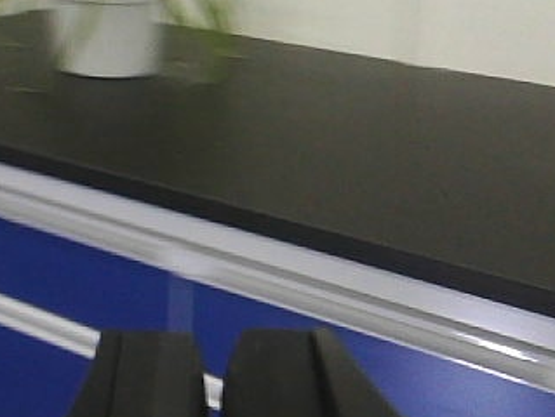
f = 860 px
whats closer to the camera the spot at pixel (152, 58) or the spot at pixel (432, 191)
Answer:
The spot at pixel (432, 191) is closer to the camera.
whats closer to the camera the spot at pixel (4, 63) or the spot at pixel (46, 252)
Answer:
The spot at pixel (46, 252) is closer to the camera.
whats closer to the camera the spot at pixel (18, 416) or the spot at pixel (240, 198)
Answer:
The spot at pixel (240, 198) is closer to the camera.
Report the depth value at the spot at pixel (129, 96).
Answer:
Its depth is about 112.6 centimeters.
Roughly how far is the spot at pixel (432, 191) from the spot at pixel (4, 63) in the actual scene?
Answer:
Approximately 67.7 centimeters.
I need the actual distance from the spot at pixel (129, 96) to the spot at pixel (18, 416), not the on-screen one.
Answer:
The distance is about 42.6 centimeters.
